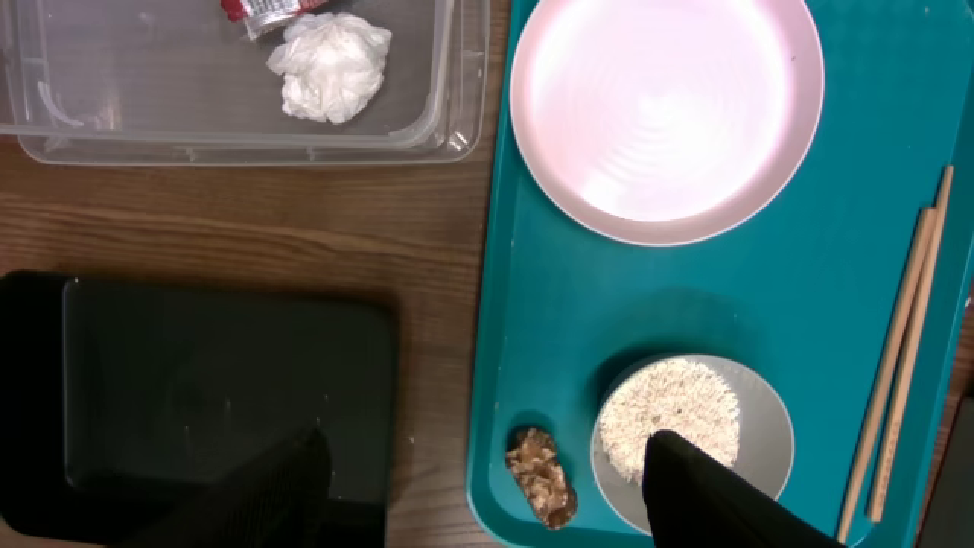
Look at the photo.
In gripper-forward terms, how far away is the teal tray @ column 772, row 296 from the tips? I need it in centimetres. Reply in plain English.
In the pointing direction, the distance still to close between the jaws and the teal tray @ column 772, row 296 is 21.9 centimetres.
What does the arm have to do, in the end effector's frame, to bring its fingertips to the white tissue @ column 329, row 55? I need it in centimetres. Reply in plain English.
The TCP reaches the white tissue @ column 329, row 55 after a tool-frame translation of 9.4 centimetres to the left, 6.1 centimetres up and 24.8 centimetres forward.
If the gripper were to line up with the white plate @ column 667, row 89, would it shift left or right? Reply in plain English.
In this image, the white plate @ column 667, row 89 sits on the gripper's right.
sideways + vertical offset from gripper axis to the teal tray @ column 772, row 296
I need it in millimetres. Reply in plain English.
The alignment correction needed for the teal tray @ column 772, row 296 in the end effector's frame is 190 millimetres to the right and 85 millimetres down.
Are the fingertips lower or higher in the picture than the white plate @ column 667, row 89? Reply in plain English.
The fingertips are lower in the picture.
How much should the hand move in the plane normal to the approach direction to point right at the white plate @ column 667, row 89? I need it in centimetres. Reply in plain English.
The in-plane displacement from the gripper axis to the white plate @ column 667, row 89 amounts to 11.5 centimetres to the right and 4.1 centimetres up.
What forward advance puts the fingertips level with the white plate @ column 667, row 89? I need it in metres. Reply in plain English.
The axial distance from the jaws to the white plate @ column 667, row 89 is 0.265 metres.
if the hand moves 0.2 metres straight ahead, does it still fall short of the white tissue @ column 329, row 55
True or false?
True.
